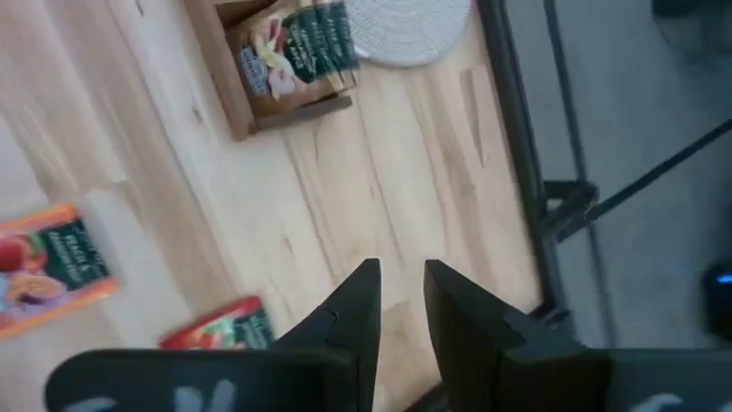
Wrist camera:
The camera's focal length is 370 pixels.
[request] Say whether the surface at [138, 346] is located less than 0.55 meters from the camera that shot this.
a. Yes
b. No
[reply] a
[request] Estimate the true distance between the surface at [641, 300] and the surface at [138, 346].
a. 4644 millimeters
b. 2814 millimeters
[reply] b
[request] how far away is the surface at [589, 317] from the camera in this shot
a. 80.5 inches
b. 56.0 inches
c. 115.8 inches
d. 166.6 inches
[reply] a
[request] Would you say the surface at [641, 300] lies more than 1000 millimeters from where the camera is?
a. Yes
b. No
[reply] a
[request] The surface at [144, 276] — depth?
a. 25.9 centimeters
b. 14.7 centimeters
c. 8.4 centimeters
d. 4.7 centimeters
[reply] a
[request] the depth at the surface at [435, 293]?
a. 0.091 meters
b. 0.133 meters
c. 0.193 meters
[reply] a
